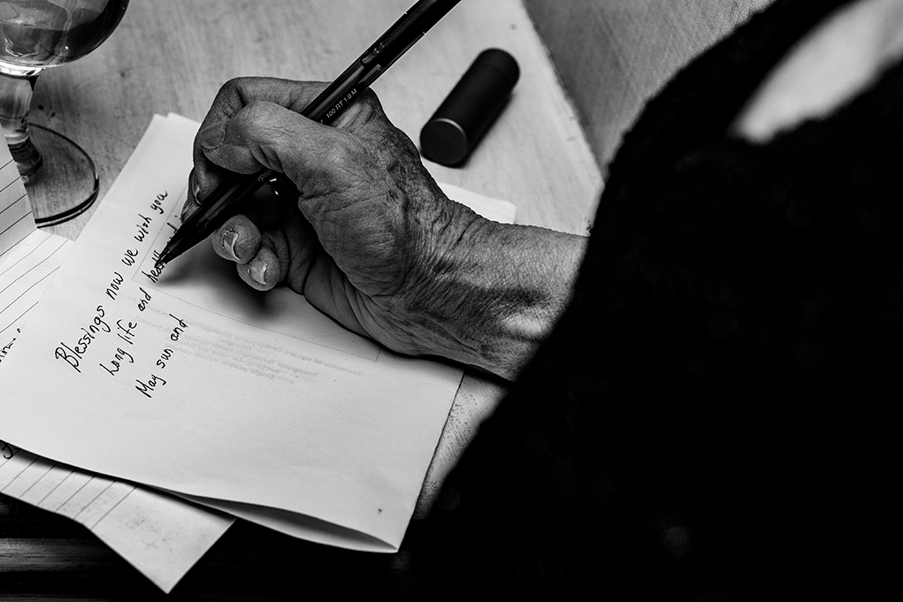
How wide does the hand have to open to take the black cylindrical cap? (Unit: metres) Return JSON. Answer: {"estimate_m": 0.025}
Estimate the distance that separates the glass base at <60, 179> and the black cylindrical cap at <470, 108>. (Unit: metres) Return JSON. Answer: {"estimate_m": 0.193}
